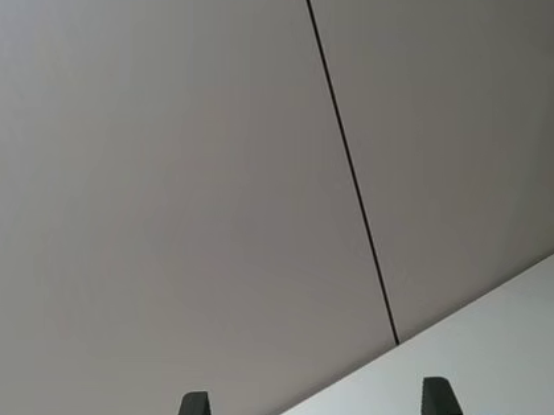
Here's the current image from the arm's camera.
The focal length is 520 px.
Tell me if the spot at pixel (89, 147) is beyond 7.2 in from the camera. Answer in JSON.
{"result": true}
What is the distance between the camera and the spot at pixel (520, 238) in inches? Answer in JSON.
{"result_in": 26.4}
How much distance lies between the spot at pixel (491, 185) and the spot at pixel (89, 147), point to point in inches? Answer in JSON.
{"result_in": 18.4}
